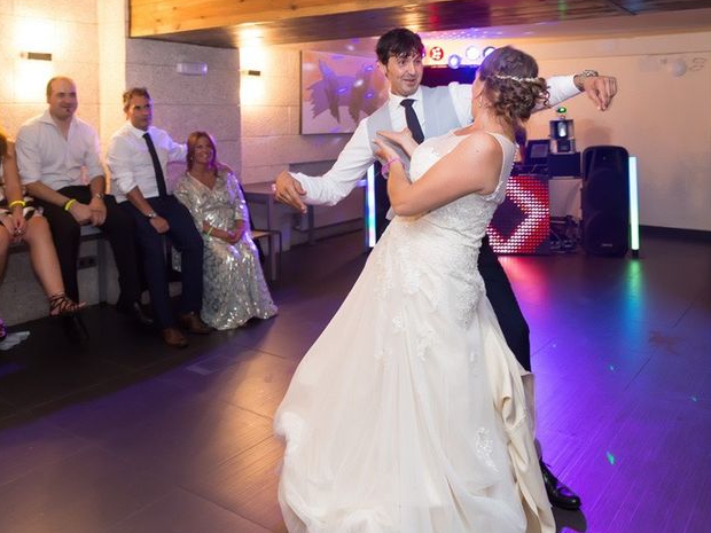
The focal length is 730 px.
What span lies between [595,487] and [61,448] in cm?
215

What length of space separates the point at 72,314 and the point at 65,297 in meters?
0.22

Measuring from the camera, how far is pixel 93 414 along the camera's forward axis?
3391 millimetres

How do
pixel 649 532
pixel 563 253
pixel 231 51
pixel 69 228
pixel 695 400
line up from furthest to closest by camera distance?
pixel 563 253 → pixel 231 51 → pixel 69 228 → pixel 695 400 → pixel 649 532

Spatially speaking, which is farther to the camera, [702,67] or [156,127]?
[702,67]

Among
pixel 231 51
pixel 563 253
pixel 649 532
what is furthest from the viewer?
pixel 563 253

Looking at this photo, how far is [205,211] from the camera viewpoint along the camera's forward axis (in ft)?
16.2

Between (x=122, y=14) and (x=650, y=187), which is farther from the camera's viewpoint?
(x=650, y=187)

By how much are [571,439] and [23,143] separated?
3723mm

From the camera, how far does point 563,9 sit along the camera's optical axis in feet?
13.4

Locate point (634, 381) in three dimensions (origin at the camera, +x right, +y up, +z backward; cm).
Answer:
(146, -60, -381)

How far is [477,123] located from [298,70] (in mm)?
5698

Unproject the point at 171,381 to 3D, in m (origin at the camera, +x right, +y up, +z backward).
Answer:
(-0.97, -0.61, -3.84)

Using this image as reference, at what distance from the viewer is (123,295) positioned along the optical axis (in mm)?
4927

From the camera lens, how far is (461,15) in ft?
14.0

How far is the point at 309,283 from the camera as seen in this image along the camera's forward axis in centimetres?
608

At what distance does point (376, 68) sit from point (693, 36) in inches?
141

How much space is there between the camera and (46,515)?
252 centimetres

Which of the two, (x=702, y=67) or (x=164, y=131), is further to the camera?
(x=702, y=67)

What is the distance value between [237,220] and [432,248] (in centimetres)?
311

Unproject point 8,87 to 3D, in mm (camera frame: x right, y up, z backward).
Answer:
(-2306, 1189, -4823)

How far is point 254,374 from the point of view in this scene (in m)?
3.93

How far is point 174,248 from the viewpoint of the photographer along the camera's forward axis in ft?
16.1
